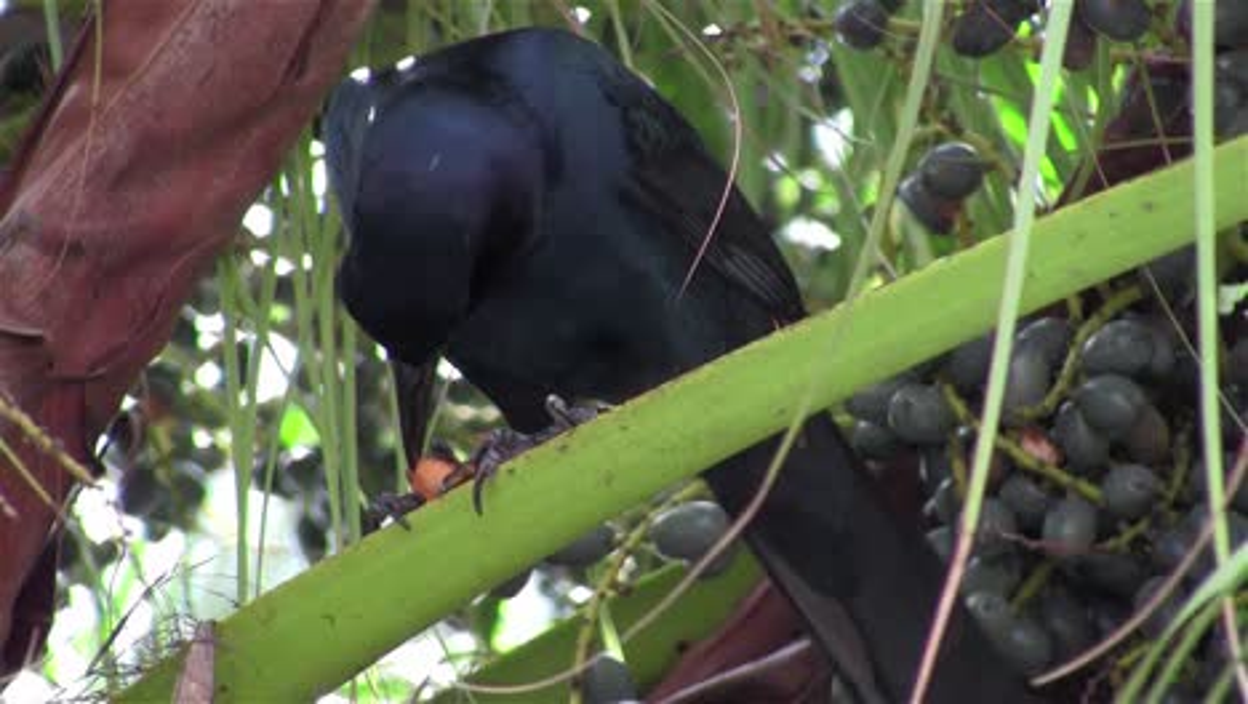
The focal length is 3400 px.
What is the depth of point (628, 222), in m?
1.312
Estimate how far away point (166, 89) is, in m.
1.003
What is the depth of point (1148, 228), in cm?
84.3
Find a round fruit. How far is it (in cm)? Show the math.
Pixel: (1110, 404)
Endpoints: (1078, 390), (1137, 414)
Span in the image = √((1137 - 1078)² + (414 - 390)²) = 64 px
True span ≈ 1.9 cm
Depth = focal length · true span / span in the image = 3400 · 1.9 / 64 = 100.9 cm
